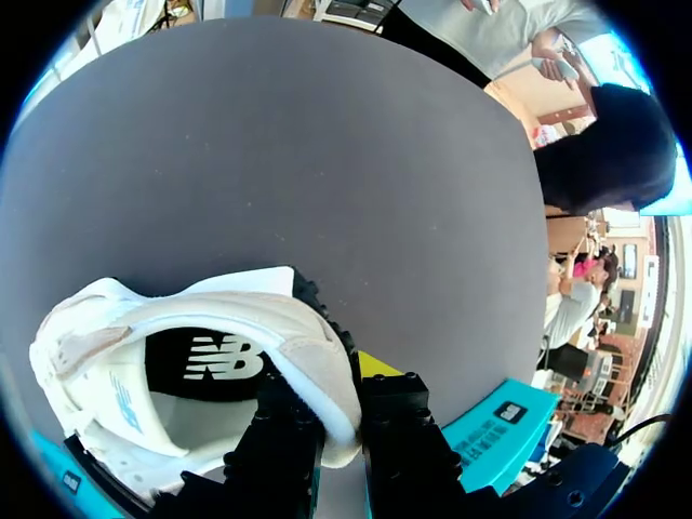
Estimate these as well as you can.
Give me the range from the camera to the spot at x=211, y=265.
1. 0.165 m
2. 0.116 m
1
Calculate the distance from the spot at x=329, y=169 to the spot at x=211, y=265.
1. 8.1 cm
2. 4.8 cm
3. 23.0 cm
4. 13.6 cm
4
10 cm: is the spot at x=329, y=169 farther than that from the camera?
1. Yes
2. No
1
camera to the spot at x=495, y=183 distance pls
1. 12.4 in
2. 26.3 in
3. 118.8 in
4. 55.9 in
1
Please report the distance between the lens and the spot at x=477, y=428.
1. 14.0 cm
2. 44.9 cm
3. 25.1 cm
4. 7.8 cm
3
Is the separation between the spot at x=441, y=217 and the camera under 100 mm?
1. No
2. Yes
1
